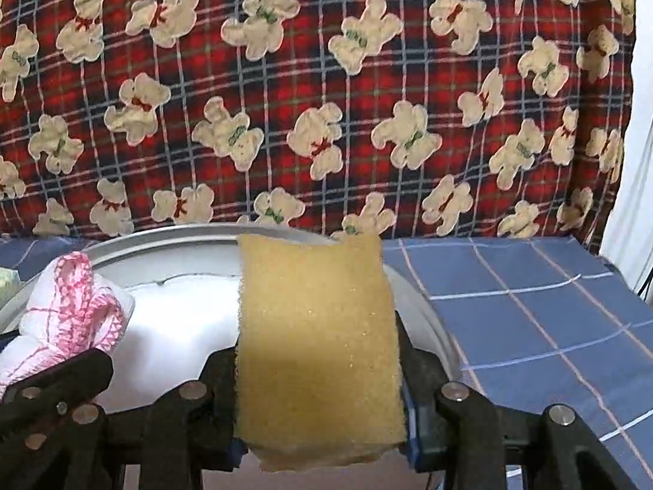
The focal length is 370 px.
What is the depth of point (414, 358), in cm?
9.0
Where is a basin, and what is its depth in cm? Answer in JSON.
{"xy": [427, 323], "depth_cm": 18.5}
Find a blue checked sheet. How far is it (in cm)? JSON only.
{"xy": [555, 329], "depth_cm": 26.7}
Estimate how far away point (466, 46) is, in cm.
33.2
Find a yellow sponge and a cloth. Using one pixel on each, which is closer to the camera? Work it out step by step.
Yellow sponge: at (316, 347), depth ≈ 8.7 cm
Cloth: at (72, 317), depth ≈ 11.9 cm
Comparison: 8.7 < 11.9
Answer: yellow sponge
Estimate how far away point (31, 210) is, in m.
0.349
